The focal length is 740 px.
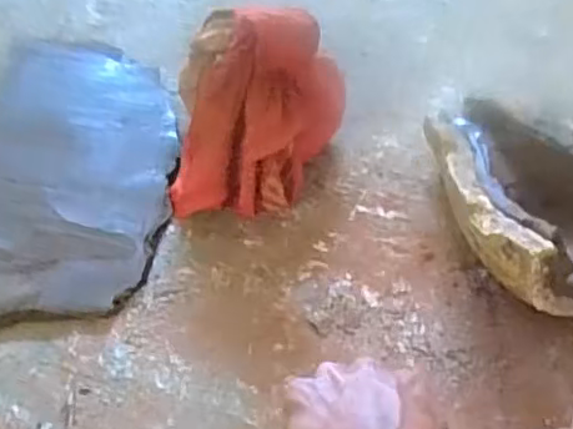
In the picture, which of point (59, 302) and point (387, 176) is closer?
point (59, 302)

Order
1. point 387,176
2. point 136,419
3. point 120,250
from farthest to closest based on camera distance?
point 387,176, point 120,250, point 136,419

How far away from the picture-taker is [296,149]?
684mm

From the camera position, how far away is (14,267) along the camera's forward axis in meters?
0.64

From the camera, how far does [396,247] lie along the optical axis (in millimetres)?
692

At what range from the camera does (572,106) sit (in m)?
0.84

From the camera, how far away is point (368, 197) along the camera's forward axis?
0.73 metres

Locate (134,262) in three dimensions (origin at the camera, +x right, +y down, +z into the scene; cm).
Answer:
(-13.6, 4.3, 65.8)

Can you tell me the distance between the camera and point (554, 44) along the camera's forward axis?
89.8 centimetres

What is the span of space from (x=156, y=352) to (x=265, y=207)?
15.9 cm

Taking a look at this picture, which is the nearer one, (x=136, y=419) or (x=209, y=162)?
(x=136, y=419)

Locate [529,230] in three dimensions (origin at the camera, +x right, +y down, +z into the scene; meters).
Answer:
(0.188, 0.012, 0.577)

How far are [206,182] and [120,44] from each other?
25.0cm

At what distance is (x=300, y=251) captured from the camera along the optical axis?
0.68 m

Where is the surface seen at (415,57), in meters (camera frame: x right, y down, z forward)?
(0.150, -0.183, 0.864)

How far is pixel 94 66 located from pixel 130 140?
0.391ft

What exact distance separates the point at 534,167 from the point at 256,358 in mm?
332

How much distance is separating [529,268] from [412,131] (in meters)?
0.26

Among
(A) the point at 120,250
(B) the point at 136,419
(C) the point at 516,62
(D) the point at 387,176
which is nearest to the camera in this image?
(B) the point at 136,419

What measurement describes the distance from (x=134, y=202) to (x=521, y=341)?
37.0 centimetres

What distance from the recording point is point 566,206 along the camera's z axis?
2.320ft

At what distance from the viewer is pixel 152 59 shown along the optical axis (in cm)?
81.9

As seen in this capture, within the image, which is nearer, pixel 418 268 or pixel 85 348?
pixel 85 348
